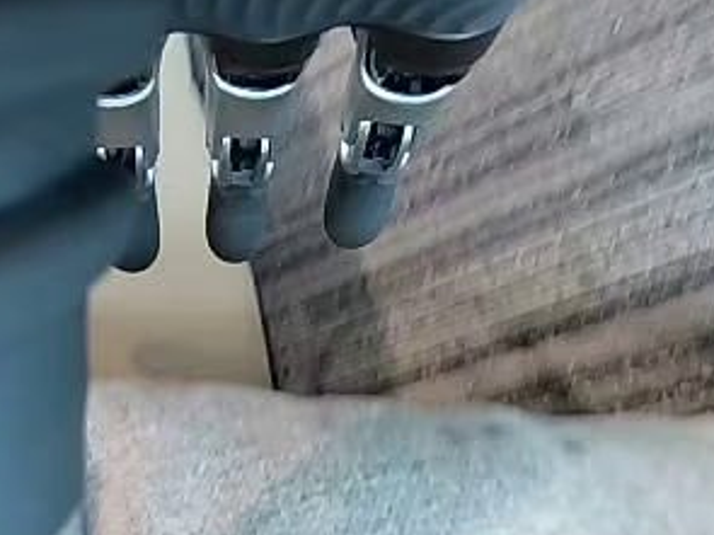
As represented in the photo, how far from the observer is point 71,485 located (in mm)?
67

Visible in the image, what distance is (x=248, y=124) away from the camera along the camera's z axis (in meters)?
0.153

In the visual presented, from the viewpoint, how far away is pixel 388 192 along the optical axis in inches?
6.60

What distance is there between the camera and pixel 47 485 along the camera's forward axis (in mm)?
63

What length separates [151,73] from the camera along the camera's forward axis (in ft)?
0.403

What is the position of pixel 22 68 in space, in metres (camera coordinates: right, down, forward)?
(-0.024, -0.015, 0.051)

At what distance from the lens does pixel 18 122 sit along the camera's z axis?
0.173ft

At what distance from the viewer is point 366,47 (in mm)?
135

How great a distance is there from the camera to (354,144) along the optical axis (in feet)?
0.514

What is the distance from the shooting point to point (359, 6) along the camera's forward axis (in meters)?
0.094

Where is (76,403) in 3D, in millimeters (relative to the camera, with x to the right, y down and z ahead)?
(-27, 13, 67)
